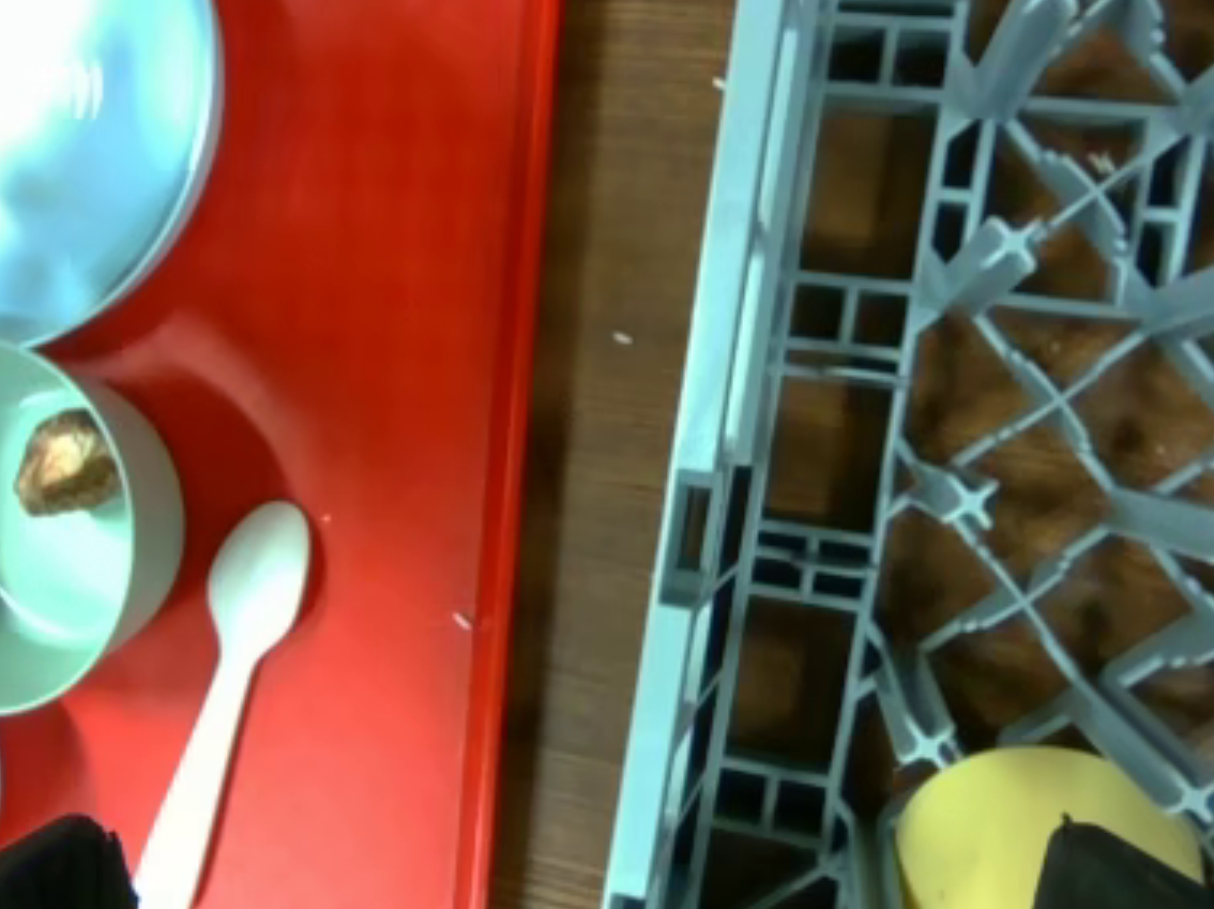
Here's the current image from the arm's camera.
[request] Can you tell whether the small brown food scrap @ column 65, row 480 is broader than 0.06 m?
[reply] Nope
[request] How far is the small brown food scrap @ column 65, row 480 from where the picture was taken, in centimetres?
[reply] 33.0 cm
